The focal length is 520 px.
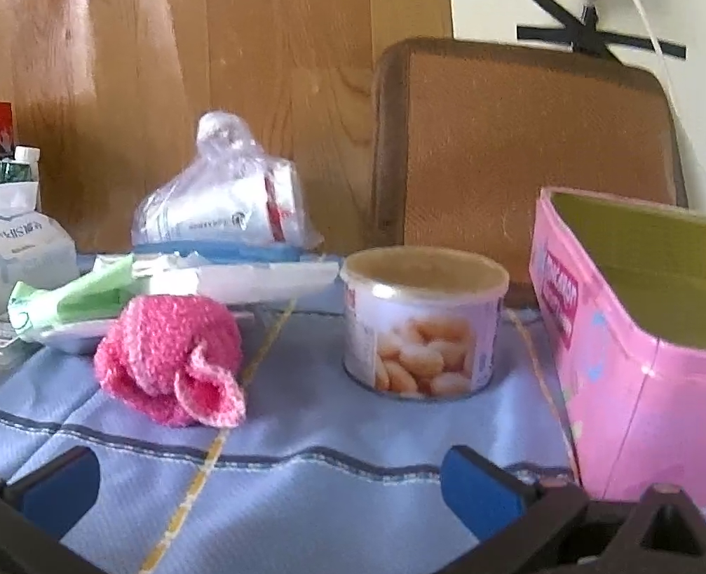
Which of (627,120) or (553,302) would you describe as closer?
(553,302)

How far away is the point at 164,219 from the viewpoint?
0.48 m

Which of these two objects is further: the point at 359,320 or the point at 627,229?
the point at 627,229

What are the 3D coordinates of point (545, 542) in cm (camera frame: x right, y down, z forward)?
(3.1, 3.8, 6.9)

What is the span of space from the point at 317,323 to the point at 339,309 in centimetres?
3.1

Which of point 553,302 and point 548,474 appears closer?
point 548,474

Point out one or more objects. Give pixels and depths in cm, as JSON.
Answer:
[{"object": "pink knit", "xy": [172, 359], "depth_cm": 19.1}]

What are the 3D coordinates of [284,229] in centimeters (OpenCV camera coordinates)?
(-6.4, -5.4, 48.5)

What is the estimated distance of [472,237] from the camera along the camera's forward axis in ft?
1.72

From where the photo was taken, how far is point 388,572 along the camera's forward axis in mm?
147

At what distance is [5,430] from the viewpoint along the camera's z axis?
0.20m

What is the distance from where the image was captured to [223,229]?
483mm

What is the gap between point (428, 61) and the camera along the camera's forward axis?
1.680 ft

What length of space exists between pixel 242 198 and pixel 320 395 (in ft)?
0.93

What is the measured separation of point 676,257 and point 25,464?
1.690 feet

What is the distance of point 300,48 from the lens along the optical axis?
1.754 feet

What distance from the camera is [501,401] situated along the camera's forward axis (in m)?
0.24

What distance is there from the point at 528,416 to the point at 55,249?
367 millimetres
